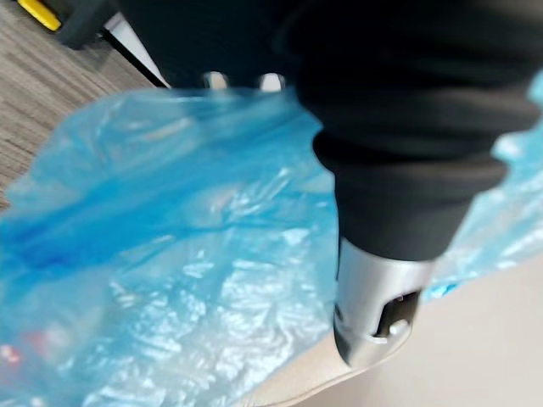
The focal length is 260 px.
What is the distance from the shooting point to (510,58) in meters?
0.063

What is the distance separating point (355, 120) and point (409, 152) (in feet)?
0.057

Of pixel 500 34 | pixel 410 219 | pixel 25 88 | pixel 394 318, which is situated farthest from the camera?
pixel 25 88

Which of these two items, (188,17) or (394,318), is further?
(394,318)

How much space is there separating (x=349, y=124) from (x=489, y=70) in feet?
0.121

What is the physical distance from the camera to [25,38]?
2.829 feet

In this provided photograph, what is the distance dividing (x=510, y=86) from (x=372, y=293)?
0.259 ft

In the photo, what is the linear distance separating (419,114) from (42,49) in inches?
52.69

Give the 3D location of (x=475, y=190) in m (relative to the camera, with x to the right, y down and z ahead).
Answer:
(0.060, -0.006, 0.078)

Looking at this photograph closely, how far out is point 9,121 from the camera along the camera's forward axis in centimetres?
71.5

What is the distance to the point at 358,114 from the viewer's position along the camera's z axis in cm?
7.4

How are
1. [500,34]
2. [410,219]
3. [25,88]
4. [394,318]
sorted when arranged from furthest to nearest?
[25,88] → [394,318] → [410,219] → [500,34]

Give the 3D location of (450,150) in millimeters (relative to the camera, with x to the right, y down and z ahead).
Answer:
(50, -18, 75)

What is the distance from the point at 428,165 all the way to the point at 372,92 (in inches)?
1.04

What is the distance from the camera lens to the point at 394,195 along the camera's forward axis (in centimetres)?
7.4

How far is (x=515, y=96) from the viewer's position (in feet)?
0.238

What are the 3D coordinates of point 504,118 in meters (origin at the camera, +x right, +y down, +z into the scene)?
(0.065, -0.027, 0.074)

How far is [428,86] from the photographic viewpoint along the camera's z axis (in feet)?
0.230

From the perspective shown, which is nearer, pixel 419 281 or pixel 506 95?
pixel 506 95

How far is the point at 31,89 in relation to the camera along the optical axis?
0.813 metres

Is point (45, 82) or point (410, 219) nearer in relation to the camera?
point (410, 219)

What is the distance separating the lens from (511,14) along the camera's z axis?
0.056 metres

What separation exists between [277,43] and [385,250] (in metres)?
0.072
